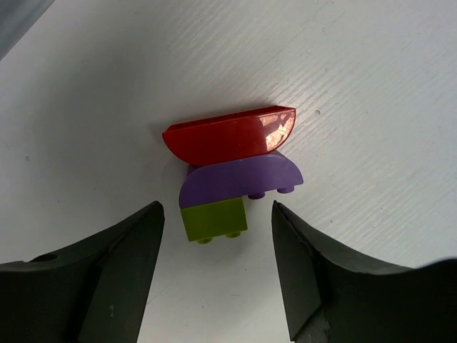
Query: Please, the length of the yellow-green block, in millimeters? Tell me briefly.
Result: In the real world, the longest dimension of the yellow-green block is about 31 mm.
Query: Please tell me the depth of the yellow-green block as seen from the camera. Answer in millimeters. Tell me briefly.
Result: From the lens, the yellow-green block is about 142 mm away.
